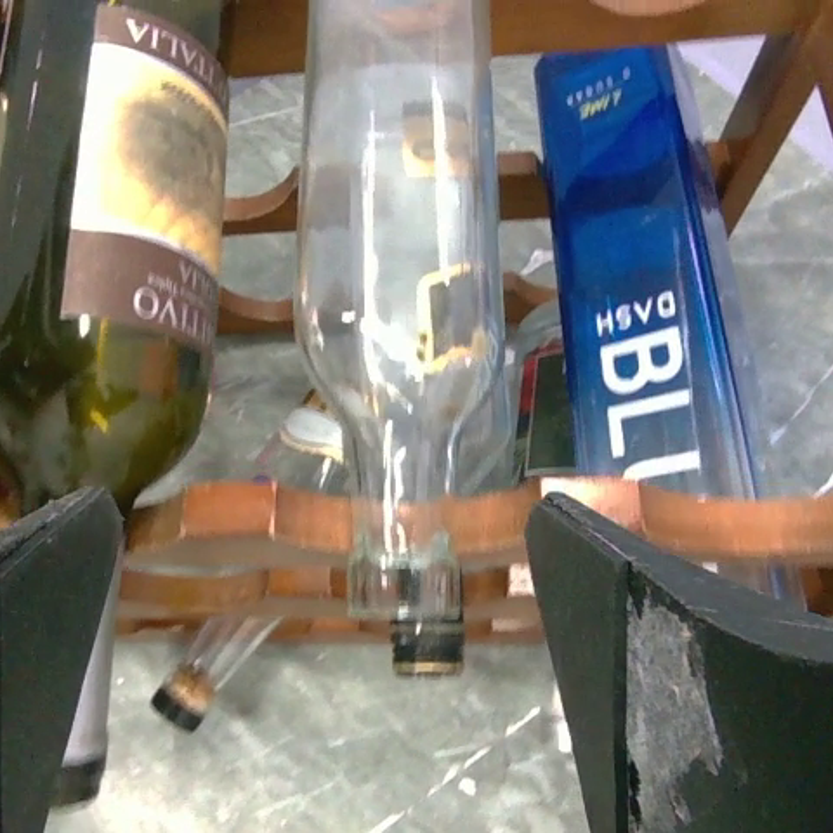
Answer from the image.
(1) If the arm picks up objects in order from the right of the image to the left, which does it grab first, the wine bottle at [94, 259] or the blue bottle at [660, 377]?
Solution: the blue bottle
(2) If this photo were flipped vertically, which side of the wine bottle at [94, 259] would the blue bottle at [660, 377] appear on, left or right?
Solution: right
